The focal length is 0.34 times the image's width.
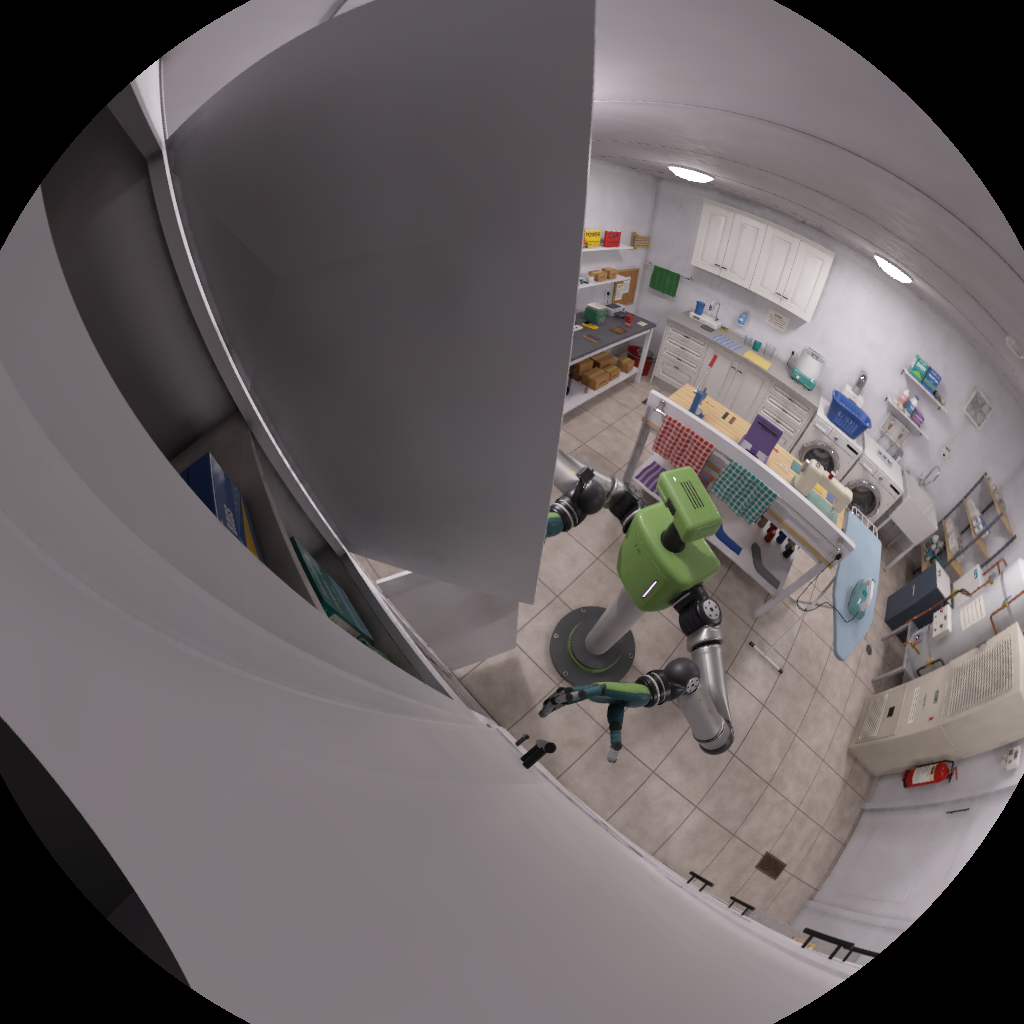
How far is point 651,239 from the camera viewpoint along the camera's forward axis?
2936mm

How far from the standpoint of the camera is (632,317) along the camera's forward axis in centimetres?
288.5

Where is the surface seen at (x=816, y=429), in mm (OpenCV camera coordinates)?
(2880, -780, 2317)

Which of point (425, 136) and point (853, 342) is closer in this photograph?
point (425, 136)

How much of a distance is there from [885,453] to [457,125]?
4334 millimetres

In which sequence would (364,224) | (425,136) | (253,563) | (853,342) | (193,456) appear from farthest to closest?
(853,342)
(193,456)
(364,224)
(425,136)
(253,563)

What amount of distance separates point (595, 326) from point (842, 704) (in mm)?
3962

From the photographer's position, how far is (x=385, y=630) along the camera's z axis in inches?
22.26

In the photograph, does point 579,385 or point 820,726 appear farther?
point 579,385

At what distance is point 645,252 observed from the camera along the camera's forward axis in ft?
10.17

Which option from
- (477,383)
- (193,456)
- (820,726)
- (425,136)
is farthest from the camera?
(820,726)

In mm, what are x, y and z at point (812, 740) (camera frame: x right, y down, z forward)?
(2175, 1654, 1427)

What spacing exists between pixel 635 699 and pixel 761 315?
4.00 meters

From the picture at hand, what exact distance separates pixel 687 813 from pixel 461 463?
2.36 meters

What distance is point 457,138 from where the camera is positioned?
0.375ft

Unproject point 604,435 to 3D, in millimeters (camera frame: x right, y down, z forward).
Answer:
(873, -722, 3138)

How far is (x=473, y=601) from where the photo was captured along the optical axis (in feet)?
3.68

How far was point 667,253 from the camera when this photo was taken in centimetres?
292.6

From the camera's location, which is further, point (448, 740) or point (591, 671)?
point (591, 671)

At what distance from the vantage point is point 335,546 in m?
0.62

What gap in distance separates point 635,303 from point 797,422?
8.080 ft

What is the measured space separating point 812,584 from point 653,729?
1957 mm

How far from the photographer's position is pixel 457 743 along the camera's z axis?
10.3 centimetres
